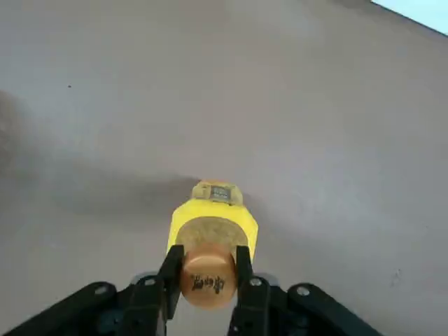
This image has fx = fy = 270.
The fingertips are 23.8 cm off the work surface.
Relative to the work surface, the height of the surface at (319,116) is 0.0 cm.
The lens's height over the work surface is 39.5 cm.
